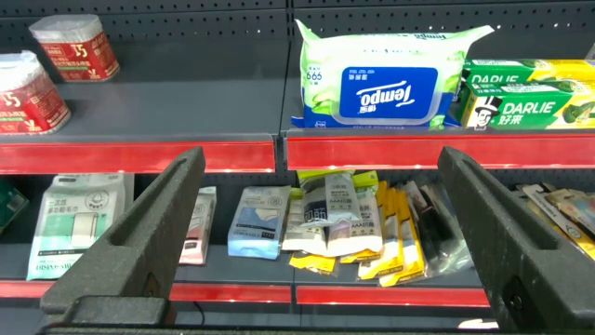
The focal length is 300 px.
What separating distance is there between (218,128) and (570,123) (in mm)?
400

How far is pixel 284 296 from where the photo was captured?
0.67 metres

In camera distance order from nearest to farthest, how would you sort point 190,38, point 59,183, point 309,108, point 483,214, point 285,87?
1. point 483,214
2. point 309,108
3. point 285,87
4. point 190,38
5. point 59,183

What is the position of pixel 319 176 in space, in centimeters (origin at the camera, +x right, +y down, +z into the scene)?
(5.8, 2.6, 75.5)

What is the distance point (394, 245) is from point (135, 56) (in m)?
0.61

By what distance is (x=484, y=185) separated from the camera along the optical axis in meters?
0.11

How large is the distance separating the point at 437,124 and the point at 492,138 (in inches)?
2.68

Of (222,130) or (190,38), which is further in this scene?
(190,38)

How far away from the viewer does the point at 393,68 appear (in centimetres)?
29.2

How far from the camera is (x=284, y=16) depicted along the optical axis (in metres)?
0.54

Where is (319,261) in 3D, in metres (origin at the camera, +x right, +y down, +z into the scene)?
(0.051, 0.210, 0.671)

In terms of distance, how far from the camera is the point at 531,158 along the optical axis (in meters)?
0.35

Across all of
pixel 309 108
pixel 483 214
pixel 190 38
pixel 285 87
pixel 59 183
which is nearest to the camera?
pixel 483 214

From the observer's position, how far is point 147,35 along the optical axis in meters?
0.58

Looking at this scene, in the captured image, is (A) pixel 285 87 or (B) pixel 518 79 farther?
(A) pixel 285 87

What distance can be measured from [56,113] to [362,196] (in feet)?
1.88

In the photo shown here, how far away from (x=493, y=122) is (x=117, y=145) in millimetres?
432

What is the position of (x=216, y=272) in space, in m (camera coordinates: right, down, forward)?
(-0.174, 0.233, 0.673)

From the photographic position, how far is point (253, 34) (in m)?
0.57

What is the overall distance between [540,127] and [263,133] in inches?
12.29

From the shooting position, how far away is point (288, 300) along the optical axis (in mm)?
667

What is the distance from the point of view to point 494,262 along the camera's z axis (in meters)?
0.09

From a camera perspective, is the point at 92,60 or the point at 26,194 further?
the point at 26,194
